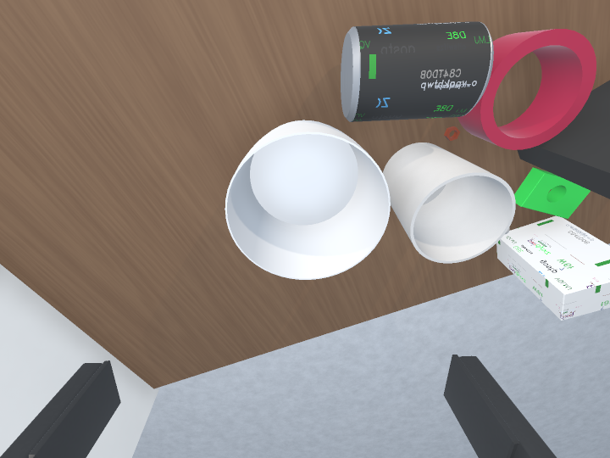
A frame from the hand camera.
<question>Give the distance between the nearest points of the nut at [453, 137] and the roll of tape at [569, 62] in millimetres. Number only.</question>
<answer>6</answer>
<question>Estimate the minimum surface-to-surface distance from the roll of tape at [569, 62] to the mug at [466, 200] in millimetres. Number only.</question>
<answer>28</answer>
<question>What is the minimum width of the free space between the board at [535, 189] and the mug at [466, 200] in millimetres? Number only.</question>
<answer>63</answer>
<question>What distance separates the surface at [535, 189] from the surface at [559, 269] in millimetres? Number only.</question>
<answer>93</answer>
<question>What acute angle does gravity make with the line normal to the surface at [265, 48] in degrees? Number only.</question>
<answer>0</answer>
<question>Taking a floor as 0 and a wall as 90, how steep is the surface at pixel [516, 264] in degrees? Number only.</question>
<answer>90</answer>
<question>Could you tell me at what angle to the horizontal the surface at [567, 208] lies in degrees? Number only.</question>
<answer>0</answer>
